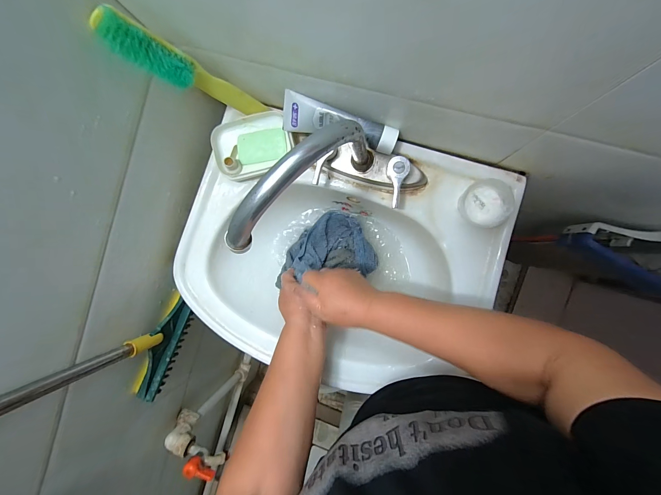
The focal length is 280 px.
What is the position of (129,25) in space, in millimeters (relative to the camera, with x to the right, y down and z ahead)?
(-184, -204, 259)

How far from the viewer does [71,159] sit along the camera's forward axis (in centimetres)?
28.4

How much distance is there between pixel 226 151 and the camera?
41.6 cm

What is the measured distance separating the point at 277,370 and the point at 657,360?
1.798 meters

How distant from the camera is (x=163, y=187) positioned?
0.409 m

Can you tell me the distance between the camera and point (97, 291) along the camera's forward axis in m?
0.359

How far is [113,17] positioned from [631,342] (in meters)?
2.040

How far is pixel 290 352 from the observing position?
356mm

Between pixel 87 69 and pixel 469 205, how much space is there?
0.458 metres

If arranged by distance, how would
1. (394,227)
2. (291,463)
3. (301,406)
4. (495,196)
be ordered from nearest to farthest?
(291,463), (301,406), (495,196), (394,227)

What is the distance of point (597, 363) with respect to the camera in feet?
0.709

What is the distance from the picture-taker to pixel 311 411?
33.1 centimetres

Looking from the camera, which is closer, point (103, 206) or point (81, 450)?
point (103, 206)

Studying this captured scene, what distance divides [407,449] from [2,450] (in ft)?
1.475

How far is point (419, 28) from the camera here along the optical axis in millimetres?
370

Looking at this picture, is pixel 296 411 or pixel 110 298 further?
pixel 110 298

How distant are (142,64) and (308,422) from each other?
1.392ft

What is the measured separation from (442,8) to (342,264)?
37.9 centimetres

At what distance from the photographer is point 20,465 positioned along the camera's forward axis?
338 mm

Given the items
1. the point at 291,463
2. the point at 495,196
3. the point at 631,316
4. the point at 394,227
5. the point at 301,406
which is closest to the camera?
the point at 291,463

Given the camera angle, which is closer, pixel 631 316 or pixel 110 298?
pixel 110 298

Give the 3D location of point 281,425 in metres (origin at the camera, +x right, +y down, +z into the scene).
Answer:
(-0.053, 0.193, 0.305)

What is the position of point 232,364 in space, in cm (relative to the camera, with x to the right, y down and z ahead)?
(-29.7, 35.4, 85.1)
